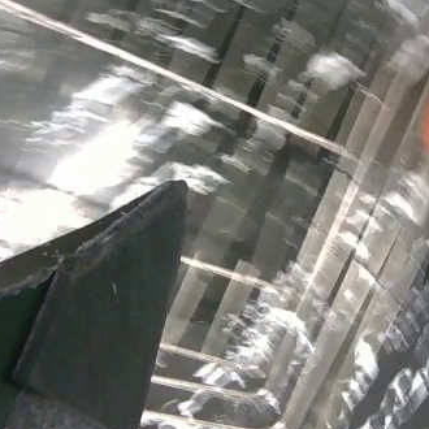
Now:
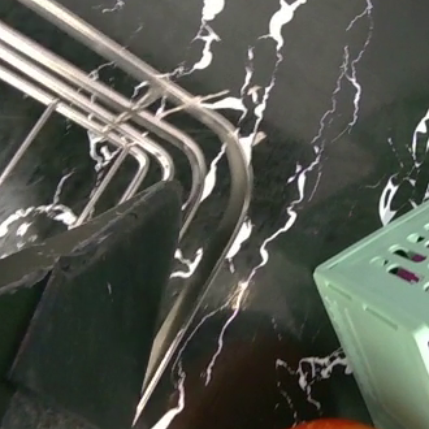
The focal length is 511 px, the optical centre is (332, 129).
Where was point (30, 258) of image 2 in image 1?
on the gripper
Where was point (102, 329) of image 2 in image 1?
on the gripper
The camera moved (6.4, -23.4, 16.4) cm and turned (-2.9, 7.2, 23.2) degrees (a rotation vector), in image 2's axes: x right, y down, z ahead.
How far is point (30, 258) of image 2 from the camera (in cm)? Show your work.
In image 1: it moves with the camera, so can't triangulate
Estimated depth ≈ 9.1 cm
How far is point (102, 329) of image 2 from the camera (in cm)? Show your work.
In image 1: it moves with the camera, so can't triangulate
Estimated depth ≈ 9.8 cm
